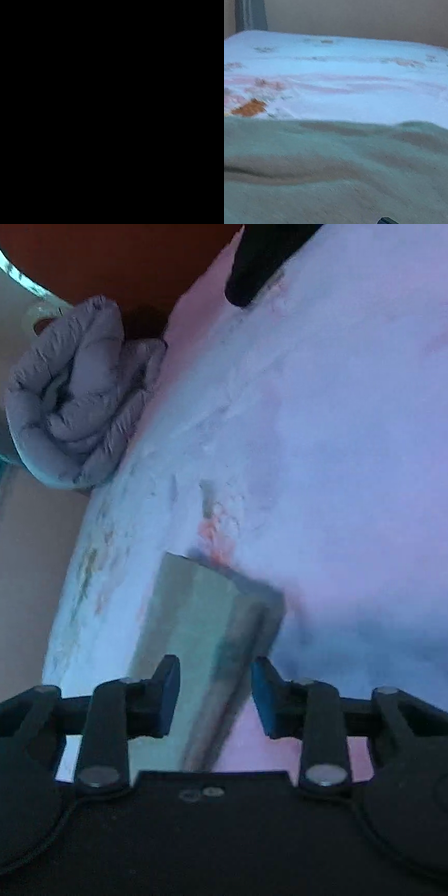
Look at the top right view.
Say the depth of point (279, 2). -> approx. 163.5cm
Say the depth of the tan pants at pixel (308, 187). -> approx. 21.3cm
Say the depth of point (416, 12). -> approx. 161.4cm
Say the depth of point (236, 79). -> approx. 54.9cm
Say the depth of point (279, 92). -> approx. 48.2cm
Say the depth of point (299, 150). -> approx. 25.1cm
